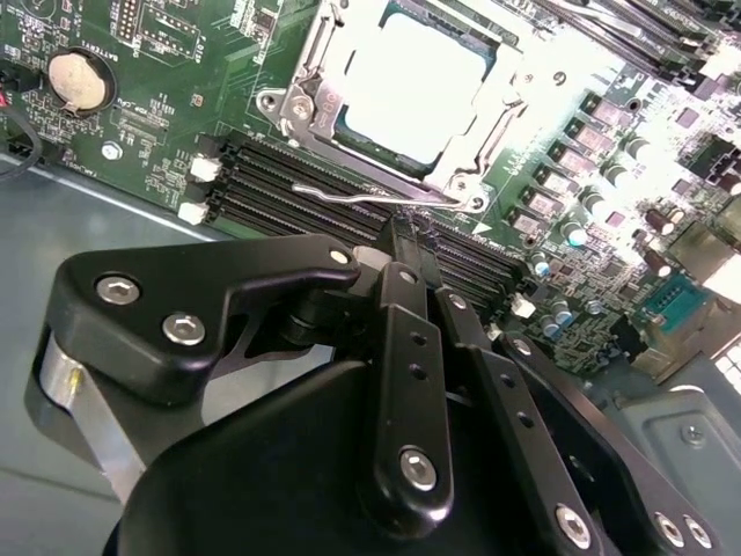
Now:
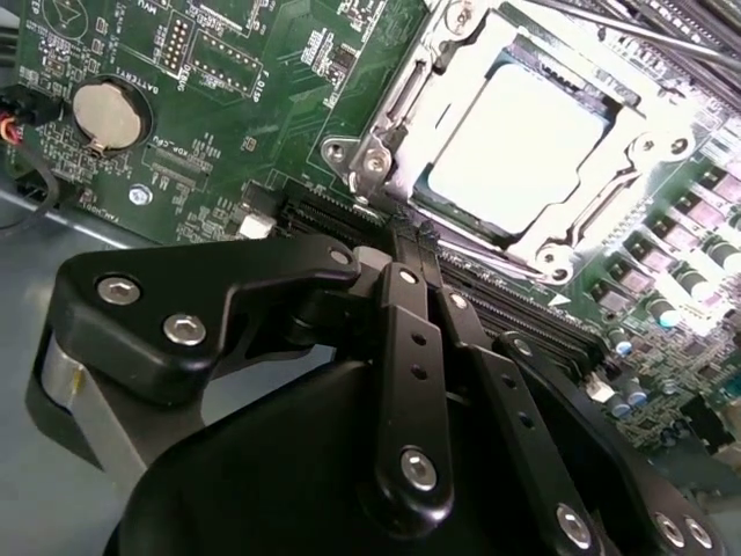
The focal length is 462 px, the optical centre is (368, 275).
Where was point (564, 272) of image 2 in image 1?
[481, 201]
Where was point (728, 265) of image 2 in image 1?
[619, 184]
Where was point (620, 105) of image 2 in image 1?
[498, 44]
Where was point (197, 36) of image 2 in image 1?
[144, 9]
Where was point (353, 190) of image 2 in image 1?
[285, 134]
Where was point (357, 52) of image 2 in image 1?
[275, 14]
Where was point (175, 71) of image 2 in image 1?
[129, 40]
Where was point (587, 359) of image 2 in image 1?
[512, 281]
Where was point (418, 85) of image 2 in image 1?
[325, 37]
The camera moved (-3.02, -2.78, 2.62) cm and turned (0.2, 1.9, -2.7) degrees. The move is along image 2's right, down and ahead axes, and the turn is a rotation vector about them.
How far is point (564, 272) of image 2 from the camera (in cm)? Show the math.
Match in image 1: (481, 201)
Lens distortion: small
Corrected for the turn = (481, 201) rotated by (-0.2, -1.9, 2.7) degrees = (468, 208)
Parallax in x = 468 − 564 = -96 px
Pixels from centre = 468 − 368 = 100 px
Depth = (focal length × move right − pixels from centre × move ahead) ÷ parallax = (462 × (-3.02) − 100 × 2.62) ÷ (-96) = (-1395.24 − 262) ÷ (-96) = -1657.24 ÷ (-96) = 17.3 cm
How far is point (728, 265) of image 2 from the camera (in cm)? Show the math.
Match in image 1: (619, 184)
Lens distortion: small
Corrected for the turn = (619, 184) rotated by (-0.2, -1.9, 2.7) degrees = (603, 199)
Parallax in x = 603 − 728 = -125 px
Pixels from centre = 603 − 368 = 235 px
Depth = (focal length × move right − pixels from centre × move ahead) ÷ parallax = (462 × (-3.02) − 235 × 2.62) ÷ (-125) = (-1395.24 − 615.7) ÷ (-125) = -2010.94 ÷ (-125) = 16.1 cm
